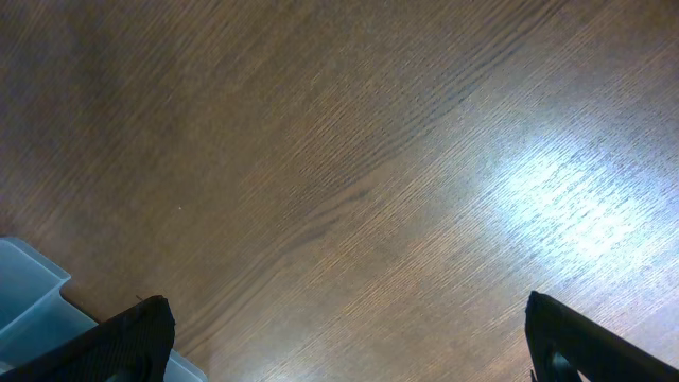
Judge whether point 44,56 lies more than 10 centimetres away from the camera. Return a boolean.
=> True
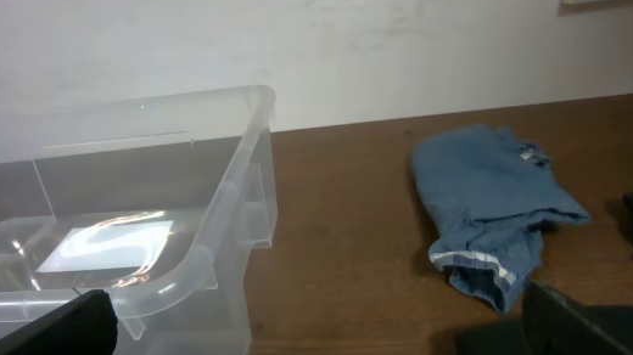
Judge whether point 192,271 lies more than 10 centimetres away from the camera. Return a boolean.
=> True
